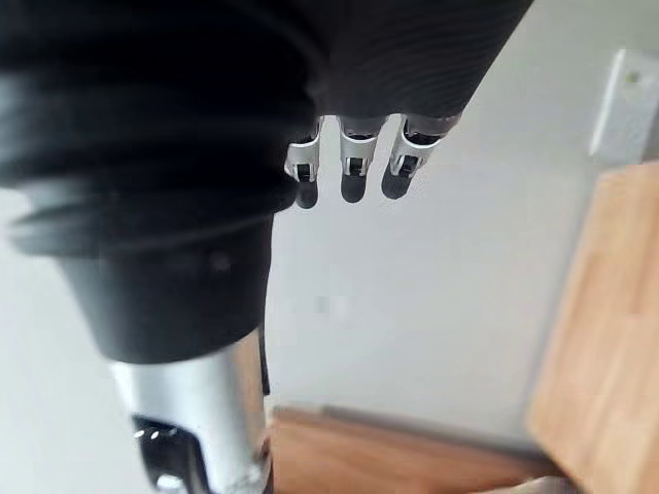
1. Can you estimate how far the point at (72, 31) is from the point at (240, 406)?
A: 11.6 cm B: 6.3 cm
B
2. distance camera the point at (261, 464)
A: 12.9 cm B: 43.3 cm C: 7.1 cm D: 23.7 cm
C
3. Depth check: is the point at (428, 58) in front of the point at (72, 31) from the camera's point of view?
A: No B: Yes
A
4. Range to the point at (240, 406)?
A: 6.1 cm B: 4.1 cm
A
